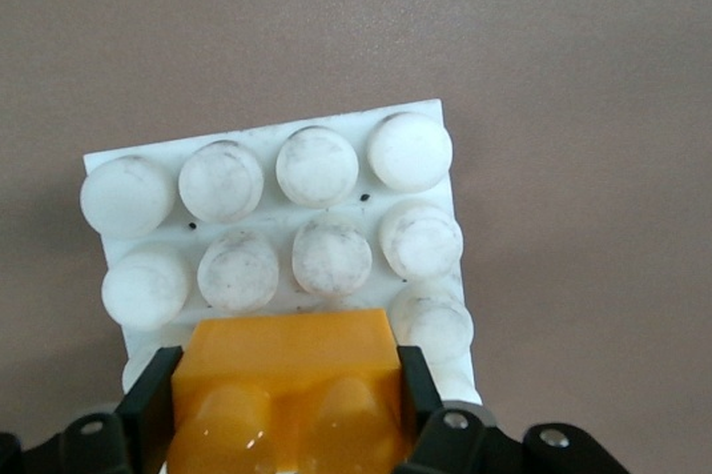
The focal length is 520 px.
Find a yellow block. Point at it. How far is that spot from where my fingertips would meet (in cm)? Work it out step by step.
Where the fingertips would meet: pixel (291, 368), depth ≈ 16.4 cm
Yellow block: pixel (294, 393), depth ≈ 13.6 cm
Forward = object depth - fingertip depth = 13.6 - 16.4 = -2.8 cm
Right of the fingertips ≈ 0.3 cm
Down from the fingertips ≈ -0.4 cm
Distance = √(forward² + right² + down²) = √((-2.8)² + 0.3² + (-0.4)²) = 2.8 cm
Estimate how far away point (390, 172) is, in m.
0.174
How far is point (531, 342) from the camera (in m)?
0.207
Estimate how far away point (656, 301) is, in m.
0.208
